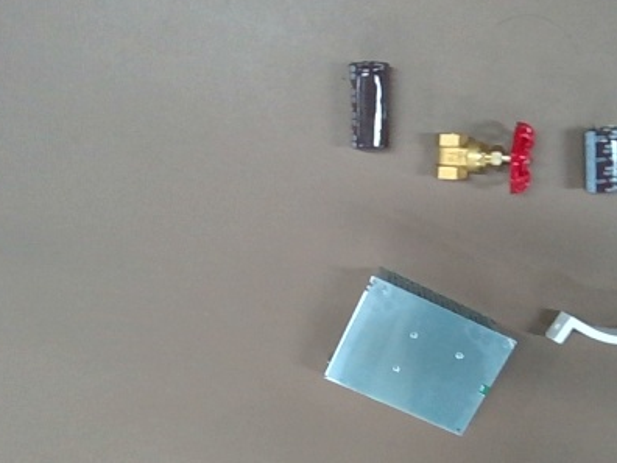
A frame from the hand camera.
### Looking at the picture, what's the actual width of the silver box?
To fit around the silver box, the fingers should spread 0.129 meters.

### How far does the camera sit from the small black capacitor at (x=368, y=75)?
From the viewpoint of this photo, the small black capacitor at (x=368, y=75) is 0.440 meters away.

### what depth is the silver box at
The distance between the lens and the silver box is 0.496 meters.

